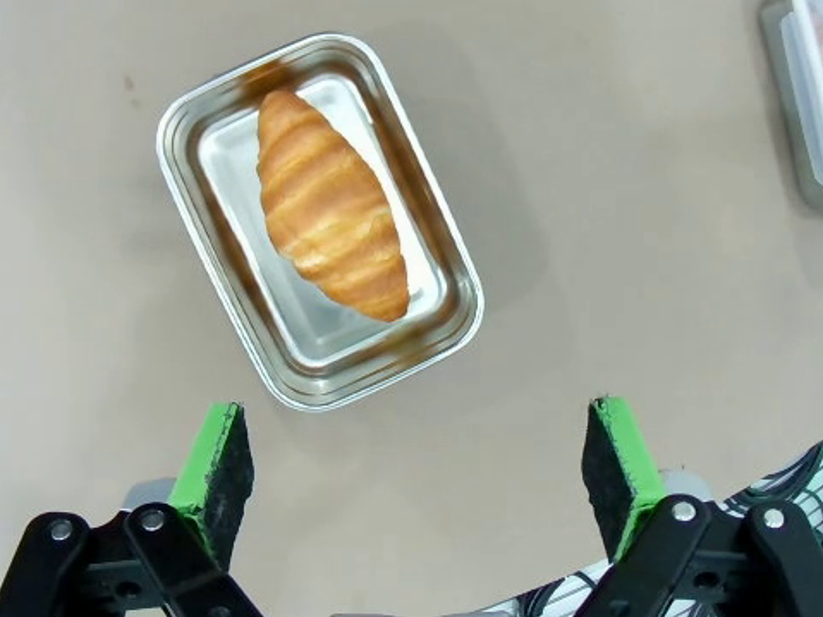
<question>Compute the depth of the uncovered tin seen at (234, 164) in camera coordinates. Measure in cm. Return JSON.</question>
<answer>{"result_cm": 36.3}</answer>
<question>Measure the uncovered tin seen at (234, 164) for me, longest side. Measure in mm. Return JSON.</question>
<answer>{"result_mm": 202}</answer>
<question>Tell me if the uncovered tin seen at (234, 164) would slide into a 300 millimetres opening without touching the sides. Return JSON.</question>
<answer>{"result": true}</answer>
